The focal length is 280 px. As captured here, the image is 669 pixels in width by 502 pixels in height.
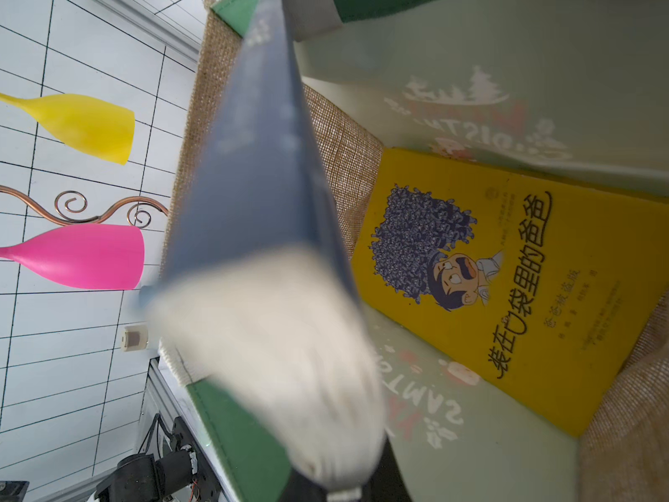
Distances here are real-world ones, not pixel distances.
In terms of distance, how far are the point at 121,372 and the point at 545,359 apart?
2.995ft

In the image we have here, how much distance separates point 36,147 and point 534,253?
0.78 metres

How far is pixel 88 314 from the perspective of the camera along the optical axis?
0.66 m

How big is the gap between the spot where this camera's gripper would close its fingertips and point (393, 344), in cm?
15.3

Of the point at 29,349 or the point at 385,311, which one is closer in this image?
the point at 385,311

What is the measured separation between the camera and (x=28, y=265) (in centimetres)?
33.2

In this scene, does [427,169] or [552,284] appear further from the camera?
[427,169]

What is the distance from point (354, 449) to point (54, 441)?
3.161ft

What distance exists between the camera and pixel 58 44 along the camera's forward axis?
516 mm

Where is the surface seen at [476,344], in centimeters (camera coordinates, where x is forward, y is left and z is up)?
(21.8, -11.3, -6.9)

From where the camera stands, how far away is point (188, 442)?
59.9 cm

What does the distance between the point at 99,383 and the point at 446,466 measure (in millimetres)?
874

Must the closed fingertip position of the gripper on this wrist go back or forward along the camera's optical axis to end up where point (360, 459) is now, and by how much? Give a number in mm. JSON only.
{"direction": "back", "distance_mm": 28}

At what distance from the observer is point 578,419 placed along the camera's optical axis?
0.18 meters

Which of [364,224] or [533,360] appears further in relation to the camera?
[364,224]

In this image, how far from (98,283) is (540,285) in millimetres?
485

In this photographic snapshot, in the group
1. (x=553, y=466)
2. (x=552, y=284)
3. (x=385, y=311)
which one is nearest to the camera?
(x=553, y=466)

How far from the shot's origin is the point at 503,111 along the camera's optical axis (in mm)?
134

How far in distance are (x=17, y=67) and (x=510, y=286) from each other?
78.9 centimetres

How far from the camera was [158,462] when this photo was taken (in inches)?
20.88

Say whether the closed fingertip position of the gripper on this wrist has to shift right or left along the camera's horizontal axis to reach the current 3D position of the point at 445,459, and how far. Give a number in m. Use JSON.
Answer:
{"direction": "right", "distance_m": 0.058}

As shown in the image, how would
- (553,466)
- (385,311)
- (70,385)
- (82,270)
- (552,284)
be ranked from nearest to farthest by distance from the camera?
(553,466) → (552,284) → (385,311) → (82,270) → (70,385)

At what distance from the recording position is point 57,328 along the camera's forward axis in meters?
0.62

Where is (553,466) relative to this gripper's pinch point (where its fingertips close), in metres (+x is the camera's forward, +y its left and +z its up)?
(0.064, -0.124, -0.066)

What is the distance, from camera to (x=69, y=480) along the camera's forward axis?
71.9cm

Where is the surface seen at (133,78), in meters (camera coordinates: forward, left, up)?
(0.601, 0.420, 0.337)

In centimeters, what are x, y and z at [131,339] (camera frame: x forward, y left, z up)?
(59.8, 42.1, -17.0)
